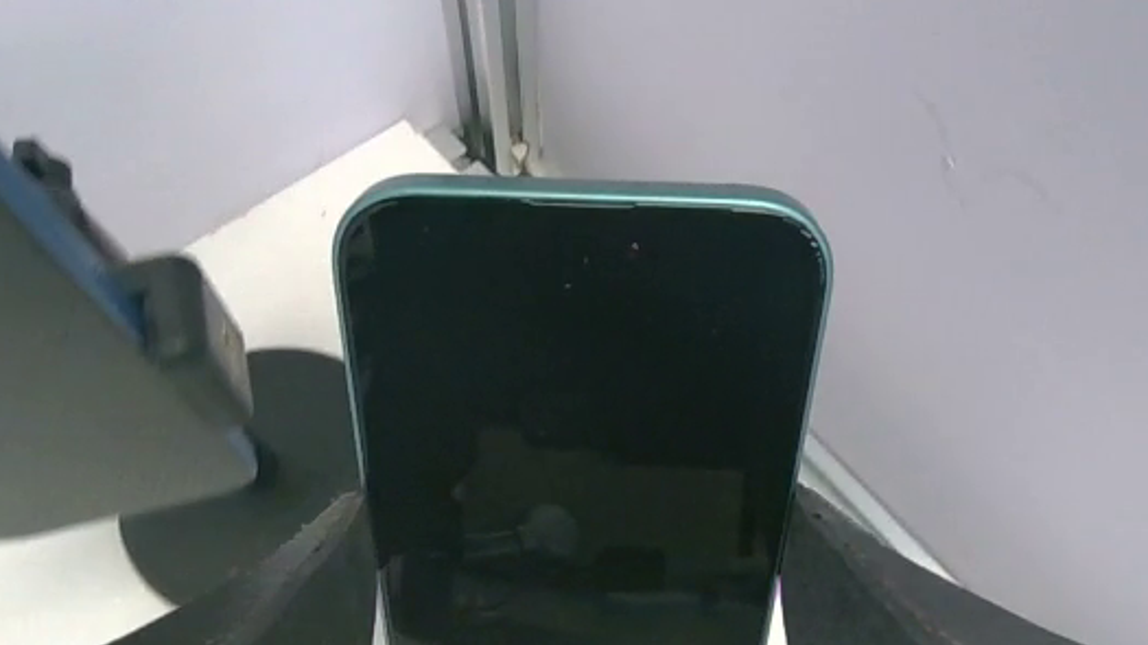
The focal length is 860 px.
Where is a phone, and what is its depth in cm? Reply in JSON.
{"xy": [582, 357], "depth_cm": 12.3}
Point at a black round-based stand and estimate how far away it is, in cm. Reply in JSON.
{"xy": [184, 547], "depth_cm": 30.9}
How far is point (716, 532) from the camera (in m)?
0.139
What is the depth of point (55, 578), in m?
0.317
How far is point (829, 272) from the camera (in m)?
0.116
